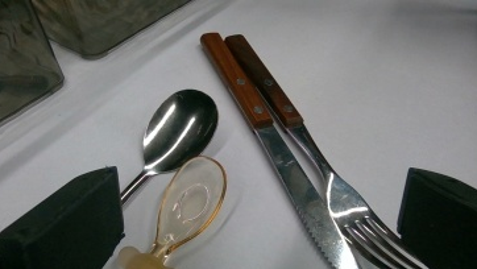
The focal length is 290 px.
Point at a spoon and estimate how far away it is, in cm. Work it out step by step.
Location: (182, 123)
Opposite edges: (145, 134), (182, 164)
Size in pixels = sqrt((182 - 145)^2 + (164 - 134)^2) = 48 px
Physical size ≈ 2.7 cm
Depth = focal length * physical size / size in pixels = 290 * 2.7 / 48 = 16.3 cm
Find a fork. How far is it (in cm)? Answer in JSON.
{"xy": [366, 234], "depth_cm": 13.7}
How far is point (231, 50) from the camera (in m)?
0.214
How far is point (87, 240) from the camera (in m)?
0.065
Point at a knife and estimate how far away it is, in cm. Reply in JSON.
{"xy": [308, 205], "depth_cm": 14.4}
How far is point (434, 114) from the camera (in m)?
0.205
